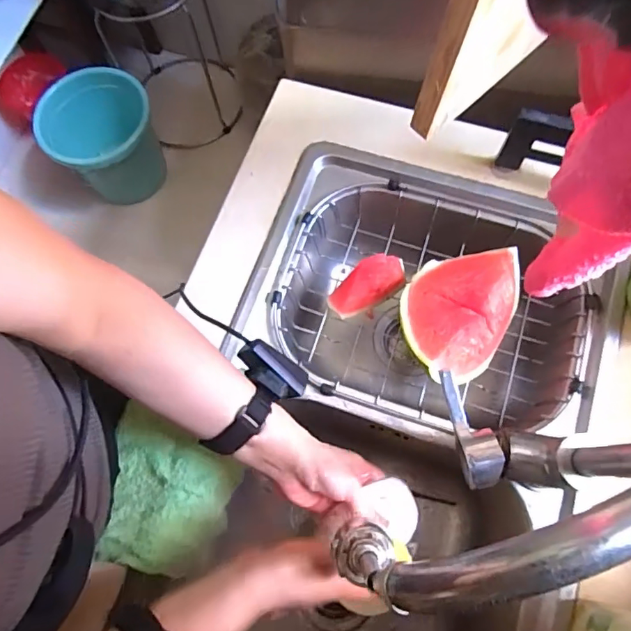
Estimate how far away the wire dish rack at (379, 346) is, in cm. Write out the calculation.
Edge pixels: (280, 267), (586, 344)
Physical size ≈ 39.5 cm
Size in the image = sqrt((586 - 280)^2 + (344 - 267)^2) = 316 px
Focal length ≈ 490 px
Distance = focal length * physical size / size in the image = 490 * 39.5 / 316 = 61.2 cm
